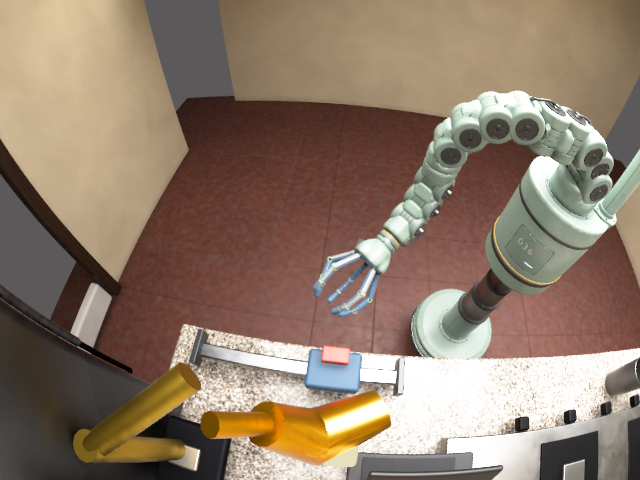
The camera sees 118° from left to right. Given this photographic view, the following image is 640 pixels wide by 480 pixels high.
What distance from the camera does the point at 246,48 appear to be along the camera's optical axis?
105.55 inches

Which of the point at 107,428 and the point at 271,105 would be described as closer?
the point at 107,428

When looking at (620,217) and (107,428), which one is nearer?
(107,428)

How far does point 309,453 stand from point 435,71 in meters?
3.20

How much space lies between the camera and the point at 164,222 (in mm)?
2188

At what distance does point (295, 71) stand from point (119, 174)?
200.8 cm

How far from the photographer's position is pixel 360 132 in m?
2.81

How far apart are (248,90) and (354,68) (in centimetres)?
117.9

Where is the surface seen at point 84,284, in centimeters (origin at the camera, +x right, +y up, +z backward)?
(-176.5, -33.3, -185.7)

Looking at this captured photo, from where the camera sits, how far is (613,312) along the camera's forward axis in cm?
166.1

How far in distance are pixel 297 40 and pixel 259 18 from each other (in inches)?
17.17

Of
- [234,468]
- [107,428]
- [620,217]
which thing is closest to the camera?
[107,428]

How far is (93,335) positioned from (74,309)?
1.264 ft

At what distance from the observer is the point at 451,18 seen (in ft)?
7.03

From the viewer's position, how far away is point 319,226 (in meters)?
2.15

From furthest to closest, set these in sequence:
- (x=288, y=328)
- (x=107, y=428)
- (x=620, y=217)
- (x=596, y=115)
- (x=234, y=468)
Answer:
1. (x=596, y=115)
2. (x=620, y=217)
3. (x=288, y=328)
4. (x=234, y=468)
5. (x=107, y=428)

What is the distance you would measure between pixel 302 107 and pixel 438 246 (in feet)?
6.68

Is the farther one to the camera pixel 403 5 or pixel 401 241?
pixel 403 5

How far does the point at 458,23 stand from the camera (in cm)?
216.5

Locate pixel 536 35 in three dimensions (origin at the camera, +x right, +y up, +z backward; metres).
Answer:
(2.064, 1.949, -2.009)

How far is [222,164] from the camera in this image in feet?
8.38

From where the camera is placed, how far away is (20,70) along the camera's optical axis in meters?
0.81

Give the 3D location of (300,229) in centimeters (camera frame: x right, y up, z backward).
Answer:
(-13.4, 7.2, -213.8)
